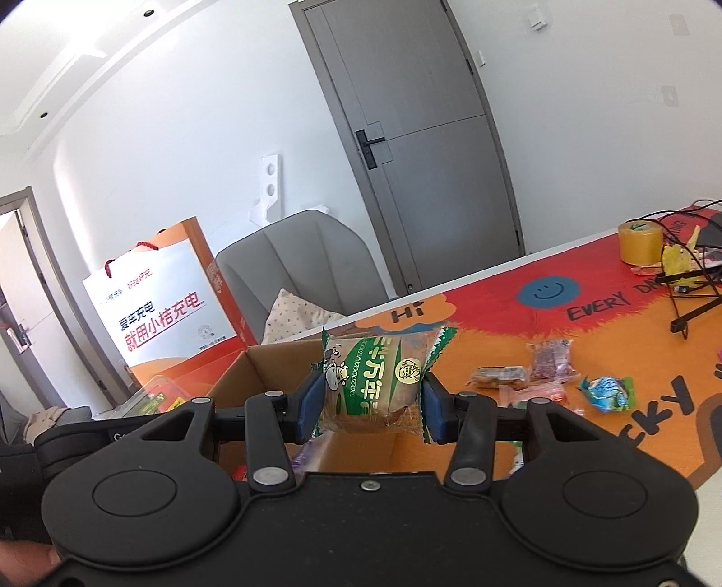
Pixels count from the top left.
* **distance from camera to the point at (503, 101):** 142.7 centimeters.
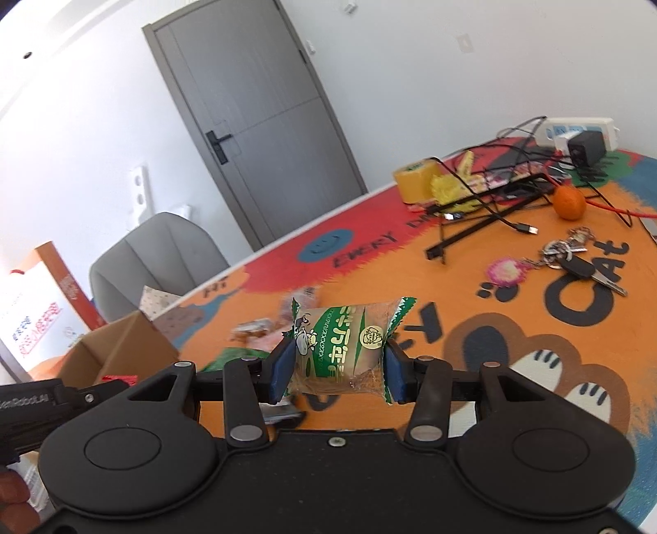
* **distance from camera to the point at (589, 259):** 21.8 centimeters.
